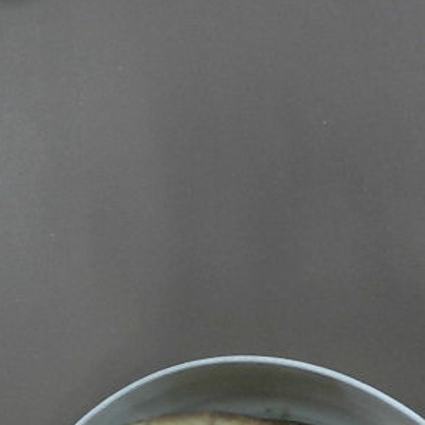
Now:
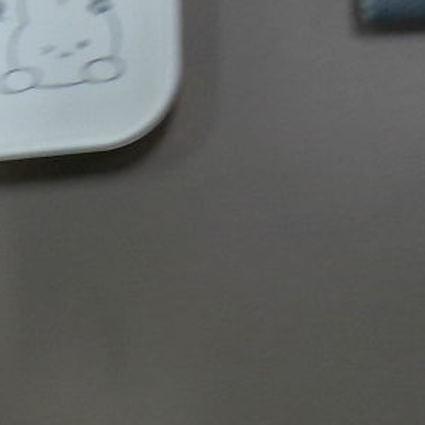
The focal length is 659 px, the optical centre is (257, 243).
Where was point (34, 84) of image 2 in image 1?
out of view
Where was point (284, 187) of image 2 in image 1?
out of view
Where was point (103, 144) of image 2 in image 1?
out of view
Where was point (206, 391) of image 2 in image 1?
out of view
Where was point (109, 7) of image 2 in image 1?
out of view
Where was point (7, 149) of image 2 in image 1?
out of view
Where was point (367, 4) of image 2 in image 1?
out of view
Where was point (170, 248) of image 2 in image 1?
out of view
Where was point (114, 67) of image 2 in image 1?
out of view
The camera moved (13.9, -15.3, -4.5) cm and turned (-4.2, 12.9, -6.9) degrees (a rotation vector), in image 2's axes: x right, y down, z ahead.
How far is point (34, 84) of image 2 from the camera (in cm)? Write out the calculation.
In image 1: out of view, so can't triangulate
Depth by eye ~ 31.2 cm
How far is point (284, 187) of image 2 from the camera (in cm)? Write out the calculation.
In image 1: out of view, so can't triangulate
Depth by eye ~ 28.7 cm
